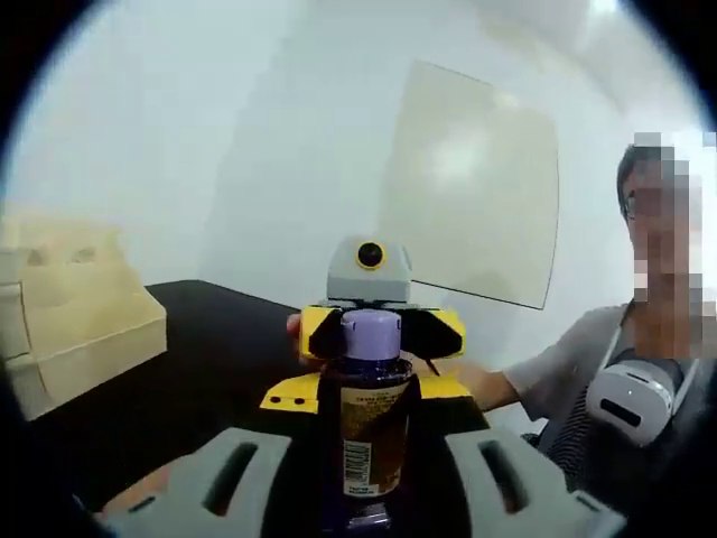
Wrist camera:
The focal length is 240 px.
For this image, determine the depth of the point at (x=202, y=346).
Around 28.5 cm

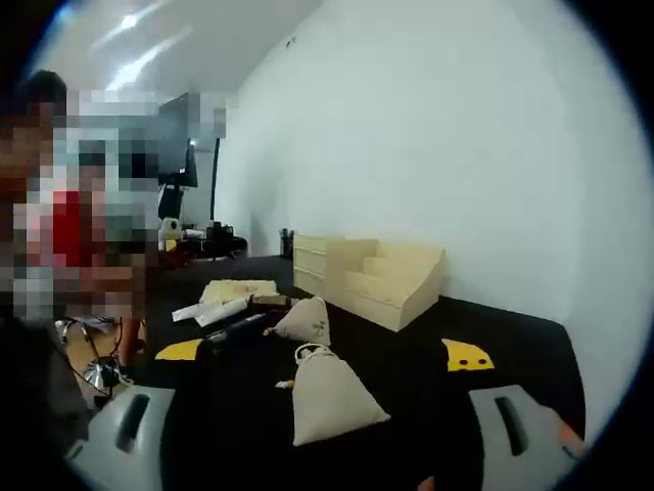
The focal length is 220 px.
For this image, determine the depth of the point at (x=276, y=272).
Around 77.5 cm

